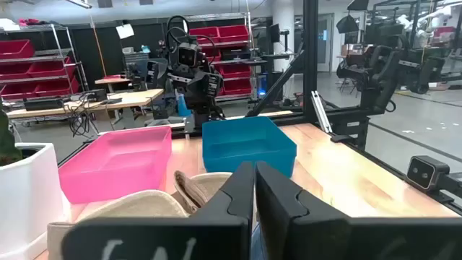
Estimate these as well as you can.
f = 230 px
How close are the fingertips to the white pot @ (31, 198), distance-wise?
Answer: roughly 362 mm
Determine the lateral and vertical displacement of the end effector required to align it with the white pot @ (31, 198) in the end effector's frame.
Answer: 288 mm to the left, then 140 mm down
